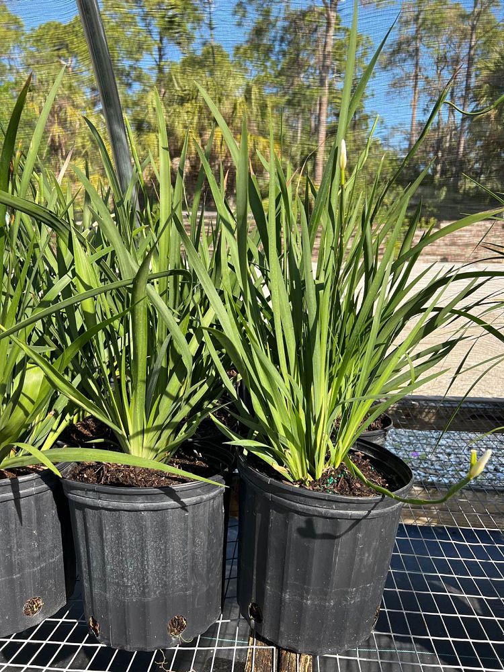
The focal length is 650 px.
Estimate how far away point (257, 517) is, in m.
0.96
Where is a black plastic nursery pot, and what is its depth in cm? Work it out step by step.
Position in the image: (314, 558)
Edge pixels: (280, 644), (363, 441)
Size in the image = √((363 - 280)² + (644 - 441)²) = 219 px
Real size ≈ 31.3 cm
Distance = focal length × real size / size in the image = 650 × 31.3 / 219 = 92.9 cm
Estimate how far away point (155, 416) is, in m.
1.01
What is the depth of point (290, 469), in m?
0.97
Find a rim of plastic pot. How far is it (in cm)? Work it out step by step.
Position in the image: (330, 497)
Edge pixels: (242, 476), (412, 477)
Size in the image = √((412 - 242)² + (477 - 476)²) = 170 px
Real size ≈ 24.0 cm
Distance = focal length × real size / size in the image = 650 × 24.0 / 170 = 91.8 cm
